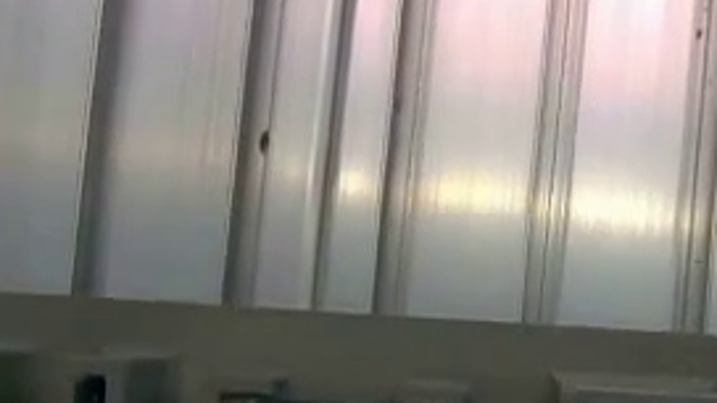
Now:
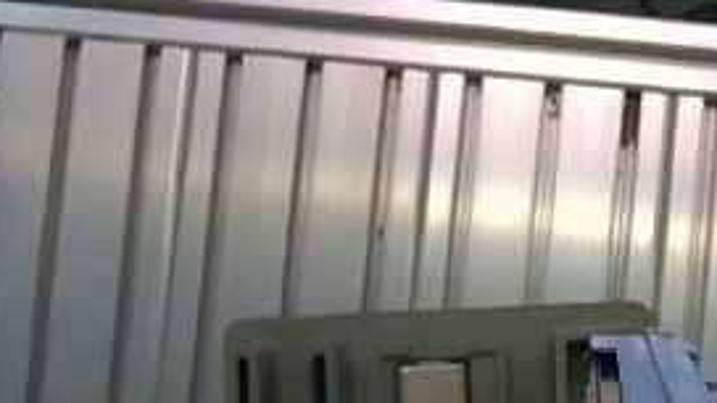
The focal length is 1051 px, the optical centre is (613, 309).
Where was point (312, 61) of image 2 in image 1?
out of view
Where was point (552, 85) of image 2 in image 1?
out of view
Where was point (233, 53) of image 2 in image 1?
out of view
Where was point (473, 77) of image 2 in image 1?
out of view
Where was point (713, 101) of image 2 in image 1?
out of view
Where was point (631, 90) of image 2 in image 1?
out of view
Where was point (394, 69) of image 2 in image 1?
out of view
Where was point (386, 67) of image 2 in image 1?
out of view
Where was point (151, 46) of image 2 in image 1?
out of view
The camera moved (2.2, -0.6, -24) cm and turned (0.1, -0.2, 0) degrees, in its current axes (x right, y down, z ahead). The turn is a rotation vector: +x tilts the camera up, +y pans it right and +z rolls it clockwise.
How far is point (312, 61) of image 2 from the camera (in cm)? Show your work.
Match in image 1: out of view, so can't triangulate
Depth by eye ~ 52.3 cm
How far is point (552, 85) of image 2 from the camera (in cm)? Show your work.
Match in image 1: out of view, so can't triangulate
Depth by eye ~ 52.7 cm
